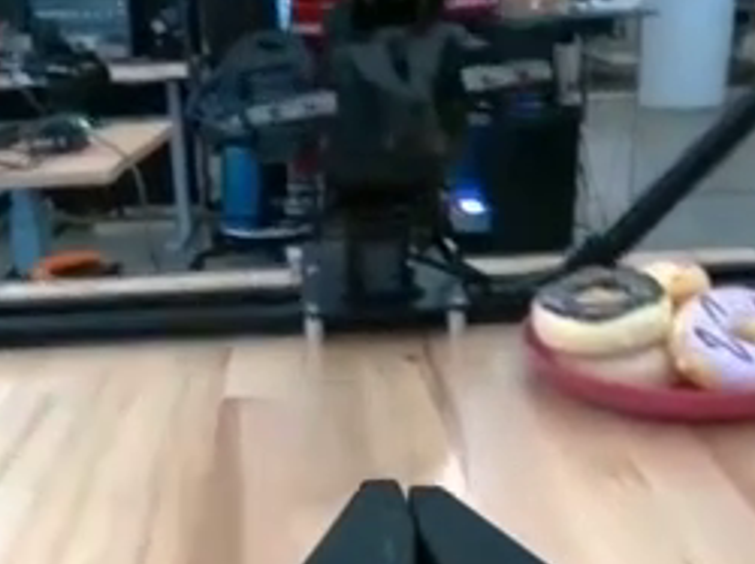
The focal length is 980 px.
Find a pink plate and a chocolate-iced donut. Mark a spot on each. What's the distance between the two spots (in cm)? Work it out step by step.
Pink plate: at (684, 405), depth: about 54.2 cm
Chocolate-iced donut: at (602, 312), depth: about 57.9 cm
Offset in the image plane: about 6.4 cm
Depth offset = 57.9 - 54.2 = 3.7 cm
Straight-line distance = sqrt(offset in the image plane^2 + depth offset^2) = sqrt(6.4^2 + 3.7^2) = 7.4 cm
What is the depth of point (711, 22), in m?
4.244
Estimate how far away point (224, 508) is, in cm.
49.5
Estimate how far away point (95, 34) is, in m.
3.648
